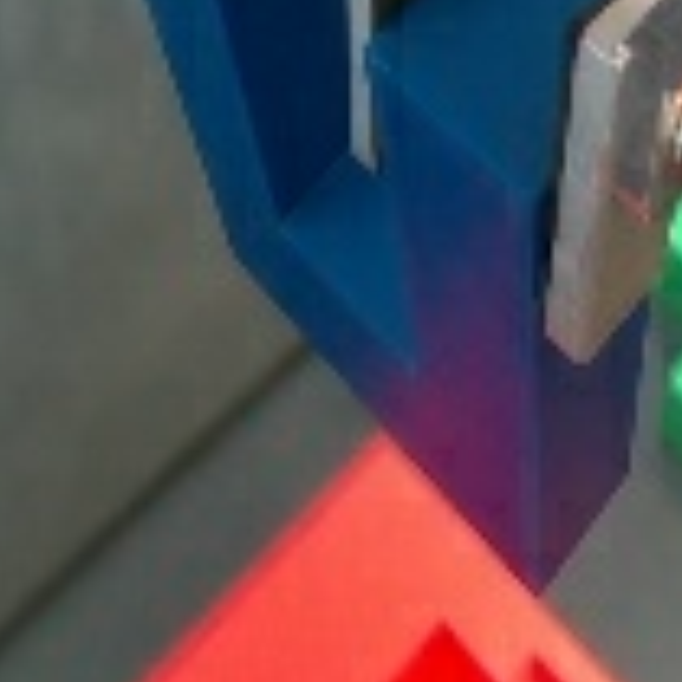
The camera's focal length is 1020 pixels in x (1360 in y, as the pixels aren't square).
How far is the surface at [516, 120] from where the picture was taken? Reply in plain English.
Its depth is about 14 centimeters.

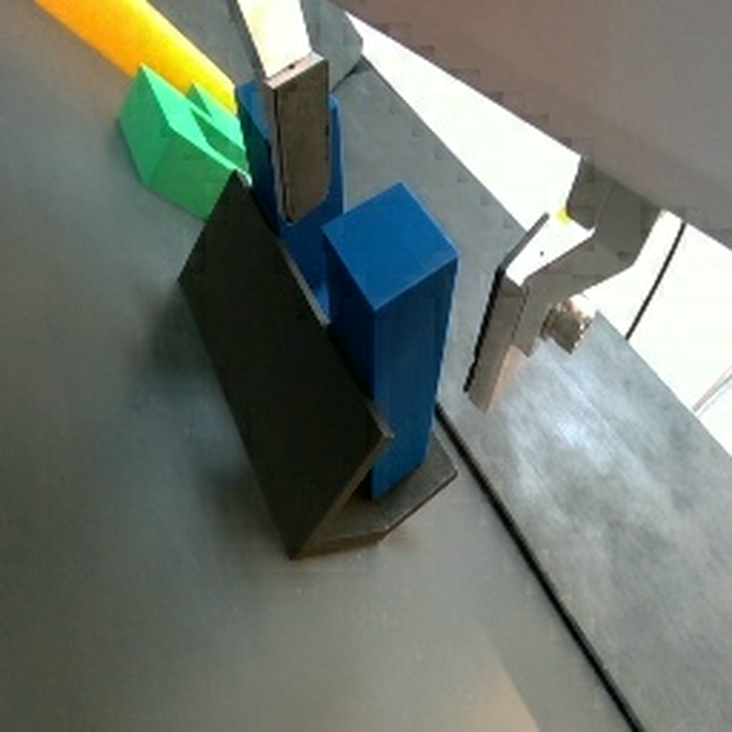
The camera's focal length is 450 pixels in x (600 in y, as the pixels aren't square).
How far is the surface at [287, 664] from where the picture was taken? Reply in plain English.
Its depth is about 13 centimeters.

